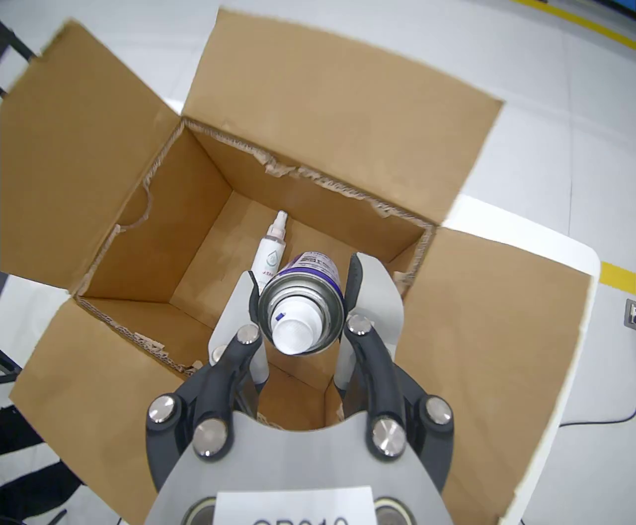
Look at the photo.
- Quick sanity check: the point at (172,210) more than 16 centimetres out from the camera? (yes/no)
- yes
- What's the camera's distance to the white spray bottle at (271,249)?
- 35.7 centimetres
- Is it the case that the open cardboard box at (114,234) lies farther from the camera than the purple-labelled aerosol can at (303,307)? (yes/no)
- yes
- Is the point at (343,180) more remote from the camera than the point at (443,380)? (yes/no)
- yes
- How far off is the white spray bottle at (271,249) from the open cardboard box at (114,234)?
- 18.5 centimetres
- Work out which of the point at (393,36) and the point at (211,140) is closer to the camera.
- the point at (211,140)
- How far back from the lens is the point at (318,88)?
- 23.9 centimetres
- From this vantage point, how far off is the point at (142,348)?
- 22.7 centimetres
